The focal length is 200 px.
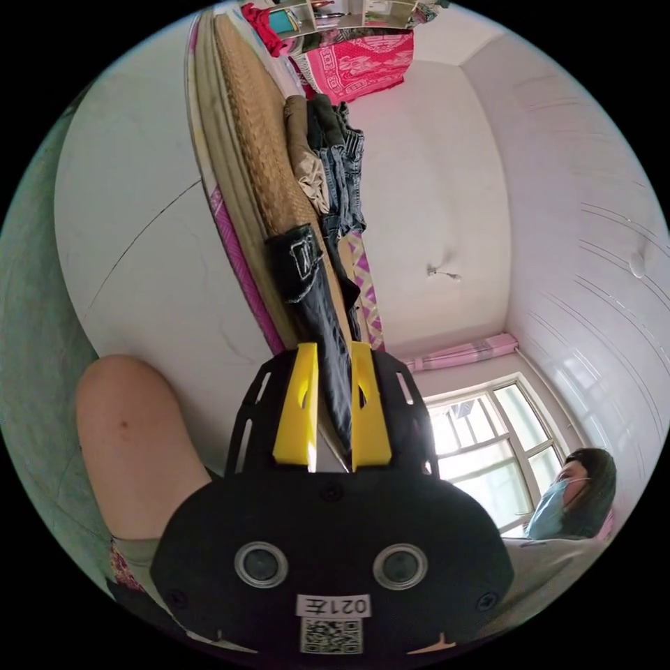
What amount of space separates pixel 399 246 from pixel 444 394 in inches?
92.62

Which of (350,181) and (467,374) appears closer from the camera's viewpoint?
(350,181)

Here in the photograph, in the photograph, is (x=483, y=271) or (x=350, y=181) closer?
(x=350, y=181)

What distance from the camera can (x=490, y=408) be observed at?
2500 mm

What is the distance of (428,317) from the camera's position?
3.12m

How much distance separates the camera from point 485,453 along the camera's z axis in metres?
2.03

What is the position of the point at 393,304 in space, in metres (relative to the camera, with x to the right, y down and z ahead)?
(0.895, -0.594, 3.031)

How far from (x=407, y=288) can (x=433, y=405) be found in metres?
1.88

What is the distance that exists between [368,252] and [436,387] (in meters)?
2.35

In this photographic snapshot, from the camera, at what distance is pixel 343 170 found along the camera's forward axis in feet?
1.46

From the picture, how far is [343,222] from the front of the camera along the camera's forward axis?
67.9 cm

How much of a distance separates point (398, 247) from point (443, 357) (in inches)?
76.94

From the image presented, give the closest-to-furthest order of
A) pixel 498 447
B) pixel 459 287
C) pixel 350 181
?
pixel 350 181
pixel 498 447
pixel 459 287

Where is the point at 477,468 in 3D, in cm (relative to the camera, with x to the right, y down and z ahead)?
(190.8, 171.1, 193.0)

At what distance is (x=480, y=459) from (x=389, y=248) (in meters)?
3.24

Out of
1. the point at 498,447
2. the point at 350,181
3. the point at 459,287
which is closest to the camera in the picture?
the point at 350,181

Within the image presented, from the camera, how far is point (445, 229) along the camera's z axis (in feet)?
7.59

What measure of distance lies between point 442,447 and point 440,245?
2.90 metres

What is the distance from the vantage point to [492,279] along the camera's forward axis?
2.64m

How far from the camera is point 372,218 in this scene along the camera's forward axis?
2331mm

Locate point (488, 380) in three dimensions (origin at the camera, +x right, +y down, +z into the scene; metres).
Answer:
(2.527, 0.632, 2.694)

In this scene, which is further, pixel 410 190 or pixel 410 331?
pixel 410 331

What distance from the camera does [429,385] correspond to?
3.03 metres
